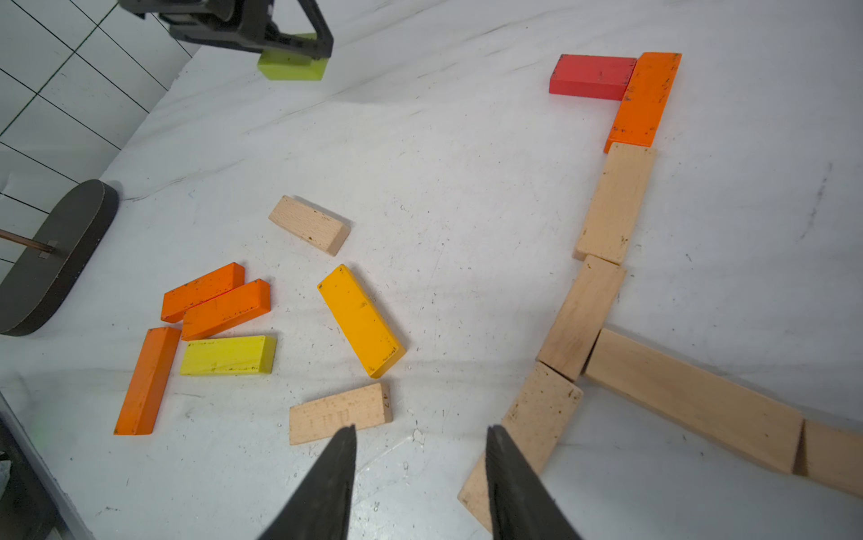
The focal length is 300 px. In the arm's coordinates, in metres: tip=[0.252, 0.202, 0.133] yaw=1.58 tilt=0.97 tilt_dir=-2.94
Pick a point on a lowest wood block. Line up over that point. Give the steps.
Lowest wood block: pixel (527, 421)
Where the gripper would land: (471, 441)
Gap right in the picture: about 0.035 m
Gap up in the picture: about 0.010 m
Picture right, in the arm's axes = (cos(yaw), sin(yaw)) = (cos(1.58), sin(1.58)) = (-0.009, 1.000)
Picture up, in the arm's axes = (-sin(yaw), cos(yaw)) = (-1.000, -0.009)
Move = gap right * picture right + gap up * picture up = 0.035 * (-0.009, 1.000) + 0.010 * (-1.000, -0.009) = (-0.010, 0.035) m
New position = tip + move = (0.252, 0.202) + (-0.010, 0.035) = (0.242, 0.237) m
Length of the move = sqrt((-0.010)^2 + 0.035^2) = 0.036 m
Lined up before moving (within 0.02 m)? 0.036 >= 0.02, so no
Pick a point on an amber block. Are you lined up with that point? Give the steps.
Amber block: pixel (360, 320)
Where the gripper would land: (471, 441)
Gap right in the picture: about -0.077 m
Gap up in the picture: about 0.077 m
Picture right, in the arm's axes = (cos(yaw), sin(yaw)) = (cos(1.58), sin(1.58)) = (-0.009, 1.000)
Picture up, in the arm's axes = (-sin(yaw), cos(yaw)) = (-1.000, -0.009)
Move = gap right * picture right + gap up * picture up = -0.077 * (-0.009, 1.000) + 0.077 * (-1.000, -0.009) = (-0.076, -0.078) m
New position = tip + move = (0.252, 0.202) + (-0.076, -0.078) = (0.176, 0.124) m
Length of the move = sqrt((-0.076)^2 + (-0.078)^2) = 0.109 m
Lined up (within 0.02 m)? 0.109 >= 0.02, so no
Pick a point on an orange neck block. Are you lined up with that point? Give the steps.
Orange neck block: pixel (646, 97)
Where the gripper would land: (471, 441)
Gap right in the picture: about 0.156 m
Gap up in the picture: about 0.222 m
Picture right, in the arm's axes = (cos(yaw), sin(yaw)) = (cos(1.58), sin(1.58)) = (-0.009, 1.000)
Picture up, in the arm's axes = (-sin(yaw), cos(yaw)) = (-1.000, -0.009)
Move = gap right * picture right + gap up * picture up = 0.156 * (-0.009, 1.000) + 0.222 * (-1.000, -0.009) = (-0.223, 0.154) m
New position = tip + move = (0.252, 0.202) + (-0.223, 0.154) = (0.029, 0.356) m
Length of the move = sqrt((-0.223)^2 + 0.154^2) = 0.271 m
Lined up (within 0.02 m)? 0.271 >= 0.02, so no
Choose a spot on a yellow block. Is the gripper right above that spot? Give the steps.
Yellow block: pixel (228, 356)
Where the gripper would land: (471, 441)
Gap right in the picture: about -0.201 m
Gap up in the picture: about 0.059 m
Picture right, in the arm's axes = (cos(yaw), sin(yaw)) = (cos(1.58), sin(1.58)) = (-0.009, 1.000)
Picture up, in the arm's axes = (-sin(yaw), cos(yaw)) = (-1.000, -0.009)
Move = gap right * picture right + gap up * picture up = -0.201 * (-0.009, 1.000) + 0.059 * (-1.000, -0.009) = (-0.057, -0.202) m
New position = tip + move = (0.252, 0.202) + (-0.057, -0.202) = (0.195, 0.000) m
Length of the move = sqrt((-0.057)^2 + (-0.202)^2) = 0.210 m
Lined up (within 0.02 m)? 0.210 >= 0.02, so no
